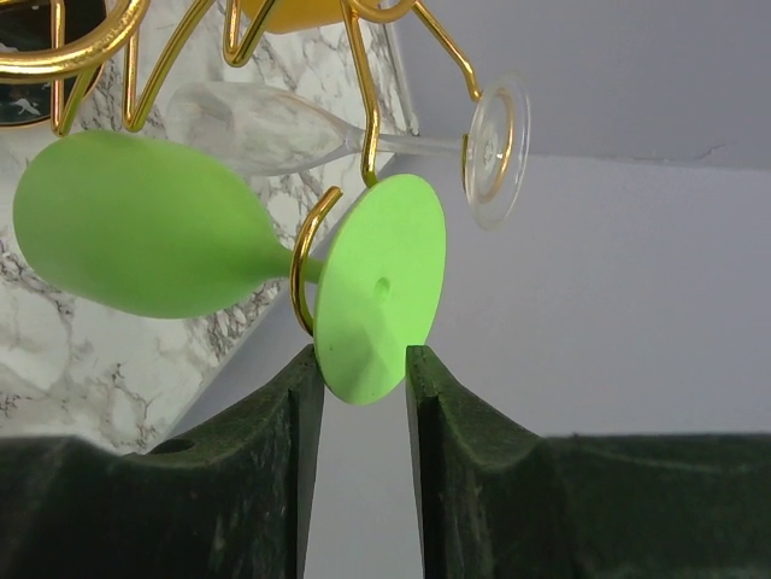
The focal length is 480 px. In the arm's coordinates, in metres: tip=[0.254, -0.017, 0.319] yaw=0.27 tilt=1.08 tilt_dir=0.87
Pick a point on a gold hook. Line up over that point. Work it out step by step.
Gold hook: at (295, 282)
Spot straight below the gripper: (365, 349)
Error right in the image ≈ -0.015 m
Error up in the image ≈ 0.024 m
Image right, in the arm's axes = (cos(yaw), sin(yaw)) = (cos(0.27), sin(0.27)) = (0.964, 0.267)
Image up, in the arm's axes = (-sin(yaw), cos(yaw)) = (-0.267, 0.964)
Move = error right * image right + error up * image up = -0.015 * (0.964, 0.267) + 0.024 * (-0.267, 0.964) = (-0.021, 0.019) m
New position = tip + move = (0.254, -0.017) + (-0.021, 0.019) = (0.233, 0.002) m
Distance to move = sqrt((-0.021)^2 + 0.019^2) = 0.028 m
Lined up to begin with (within 0.02 m)? 0.028 >= 0.02, so no
